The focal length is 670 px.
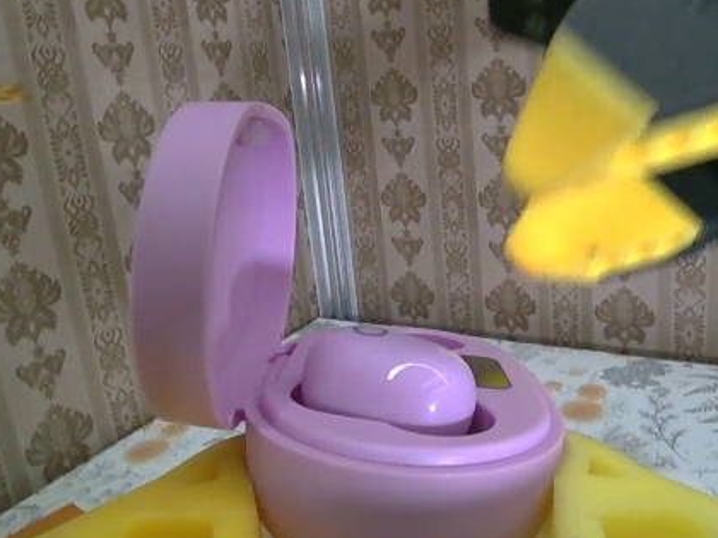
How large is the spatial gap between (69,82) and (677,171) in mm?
566

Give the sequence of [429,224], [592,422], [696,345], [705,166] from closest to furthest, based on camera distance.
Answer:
[705,166], [592,422], [696,345], [429,224]

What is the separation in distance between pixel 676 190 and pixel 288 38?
73.0cm

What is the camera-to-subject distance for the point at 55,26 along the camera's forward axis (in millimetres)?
604

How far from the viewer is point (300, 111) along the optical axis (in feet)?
2.918

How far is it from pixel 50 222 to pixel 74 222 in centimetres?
2.5

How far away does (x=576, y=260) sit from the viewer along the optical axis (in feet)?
0.711

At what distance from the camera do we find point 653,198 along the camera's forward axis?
0.719 ft

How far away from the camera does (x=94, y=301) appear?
660 mm

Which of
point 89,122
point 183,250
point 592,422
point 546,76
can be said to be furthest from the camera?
point 89,122

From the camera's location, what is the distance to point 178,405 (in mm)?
74

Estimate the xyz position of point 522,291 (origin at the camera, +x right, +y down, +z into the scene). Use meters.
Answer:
(0.204, 0.027, 0.825)

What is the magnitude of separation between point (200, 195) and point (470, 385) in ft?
0.125

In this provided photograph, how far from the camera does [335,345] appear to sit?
0.274 feet

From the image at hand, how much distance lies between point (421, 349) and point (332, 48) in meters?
0.846

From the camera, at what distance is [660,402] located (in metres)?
0.615

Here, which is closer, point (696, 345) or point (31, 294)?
point (31, 294)

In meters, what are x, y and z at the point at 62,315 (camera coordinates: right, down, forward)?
(-0.274, 0.042, 0.633)

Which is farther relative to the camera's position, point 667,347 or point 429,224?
point 429,224

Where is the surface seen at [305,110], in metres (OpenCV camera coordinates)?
(-0.072, -0.213, 0.889)

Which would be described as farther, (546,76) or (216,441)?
(216,441)

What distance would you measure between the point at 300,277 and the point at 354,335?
842 millimetres

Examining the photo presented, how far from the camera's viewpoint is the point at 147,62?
69.0cm
